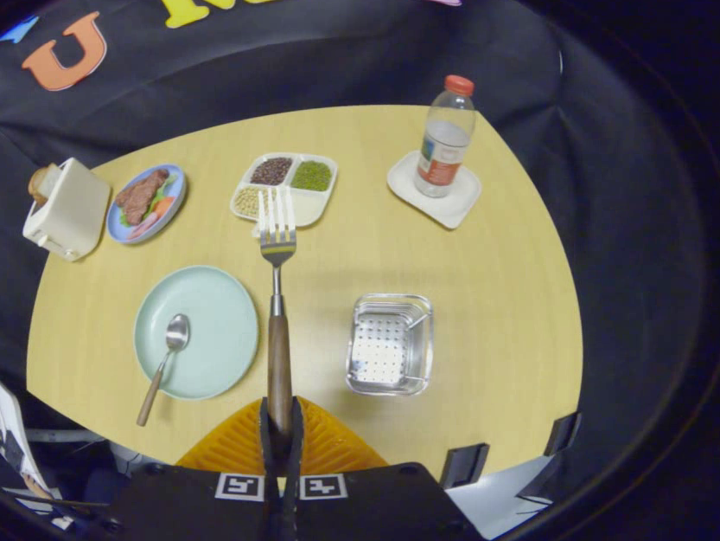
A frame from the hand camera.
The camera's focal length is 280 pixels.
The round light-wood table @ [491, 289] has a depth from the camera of 373 mm.
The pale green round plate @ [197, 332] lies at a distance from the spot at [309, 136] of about 482 mm.
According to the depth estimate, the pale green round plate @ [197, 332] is 333 mm from the camera.
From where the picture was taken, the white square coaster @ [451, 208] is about 421 mm away.
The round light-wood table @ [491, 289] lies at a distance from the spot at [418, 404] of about 204 mm.
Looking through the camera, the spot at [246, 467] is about 64 mm away.
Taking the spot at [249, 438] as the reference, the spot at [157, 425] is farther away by 180 mm.
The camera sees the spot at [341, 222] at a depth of 417 mm.
